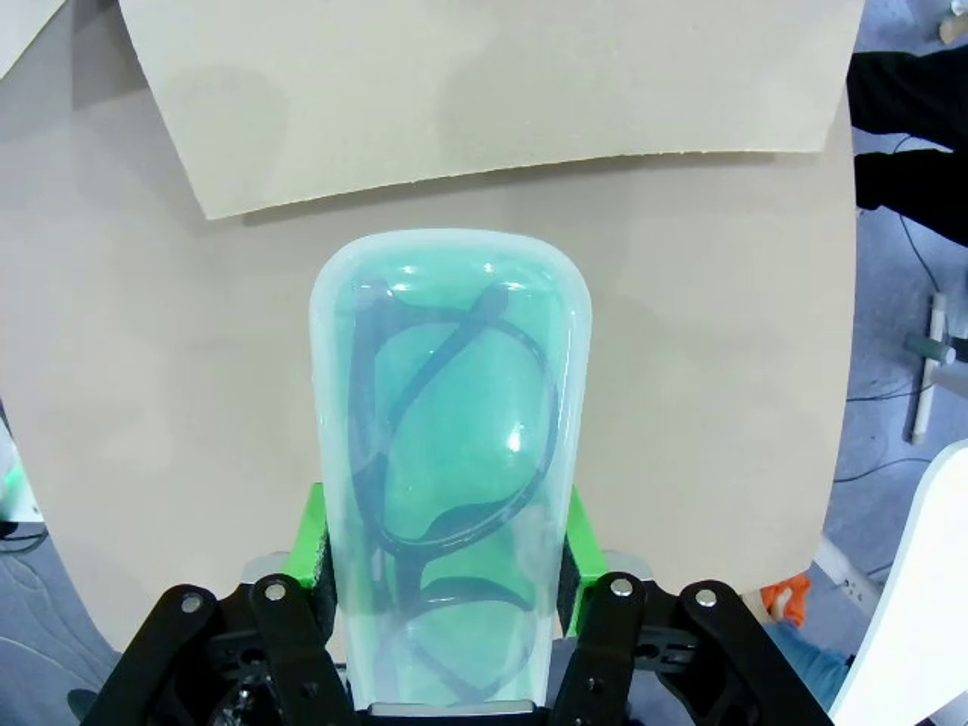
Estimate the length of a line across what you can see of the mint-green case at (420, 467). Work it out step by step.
Physical size ≈ 5.6 cm
Endpoints: (323, 469), (575, 466)
Size in pixels = √((575 - 323)² + (469 - 466)²) = 252 px
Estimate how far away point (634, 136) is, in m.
0.247
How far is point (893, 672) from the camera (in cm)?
48.6
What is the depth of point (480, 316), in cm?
11.0
